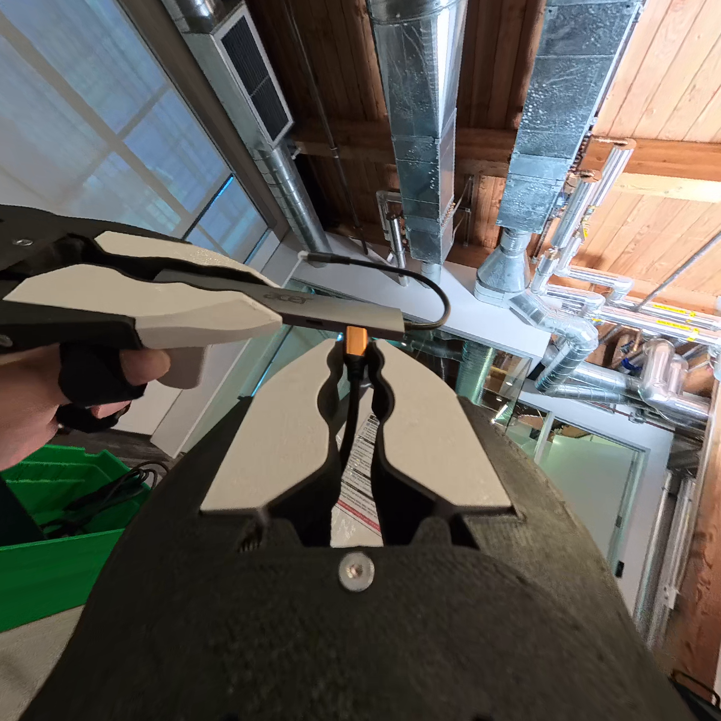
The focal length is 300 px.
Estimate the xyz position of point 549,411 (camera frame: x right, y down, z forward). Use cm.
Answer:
(231.4, 62.6, 369.5)

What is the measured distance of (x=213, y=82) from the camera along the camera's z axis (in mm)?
2066

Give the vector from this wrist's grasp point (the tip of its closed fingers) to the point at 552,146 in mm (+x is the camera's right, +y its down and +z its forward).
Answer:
(1016, -1124, 1452)

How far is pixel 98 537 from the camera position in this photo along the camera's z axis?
322mm

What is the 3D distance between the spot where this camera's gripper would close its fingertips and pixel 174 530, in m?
0.101

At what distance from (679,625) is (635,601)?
1350mm

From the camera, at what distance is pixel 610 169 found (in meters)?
1.741

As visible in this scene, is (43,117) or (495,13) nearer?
(495,13)

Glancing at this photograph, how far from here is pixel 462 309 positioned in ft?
10.110

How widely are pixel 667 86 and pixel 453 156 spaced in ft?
3.682

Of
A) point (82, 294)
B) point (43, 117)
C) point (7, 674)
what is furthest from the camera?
point (43, 117)

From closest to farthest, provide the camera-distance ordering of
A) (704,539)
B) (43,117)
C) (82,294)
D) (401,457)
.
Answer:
1. (401,457)
2. (82,294)
3. (43,117)
4. (704,539)

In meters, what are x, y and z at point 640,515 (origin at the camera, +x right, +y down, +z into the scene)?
(2.936, 1.622, 3.168)

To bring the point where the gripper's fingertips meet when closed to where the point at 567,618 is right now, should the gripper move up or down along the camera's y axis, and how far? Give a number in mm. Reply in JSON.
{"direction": "down", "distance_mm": 45}

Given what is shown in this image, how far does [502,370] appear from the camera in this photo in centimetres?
425.9

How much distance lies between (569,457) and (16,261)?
16.154 feet

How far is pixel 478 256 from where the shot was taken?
328.5 cm

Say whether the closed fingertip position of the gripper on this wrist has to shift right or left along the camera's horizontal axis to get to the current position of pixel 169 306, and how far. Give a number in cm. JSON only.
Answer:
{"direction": "left", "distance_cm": 7.3}

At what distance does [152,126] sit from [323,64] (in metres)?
1.440

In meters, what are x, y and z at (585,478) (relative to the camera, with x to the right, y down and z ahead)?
(2.734, 1.430, 3.673)

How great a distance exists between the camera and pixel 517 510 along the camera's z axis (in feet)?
0.208

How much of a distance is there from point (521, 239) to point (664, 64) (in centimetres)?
101.5

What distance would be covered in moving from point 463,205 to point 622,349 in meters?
2.303

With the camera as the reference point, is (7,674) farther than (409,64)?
No

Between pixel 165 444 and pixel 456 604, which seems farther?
pixel 165 444

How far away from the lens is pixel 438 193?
82.49 inches

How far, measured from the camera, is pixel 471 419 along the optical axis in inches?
3.40
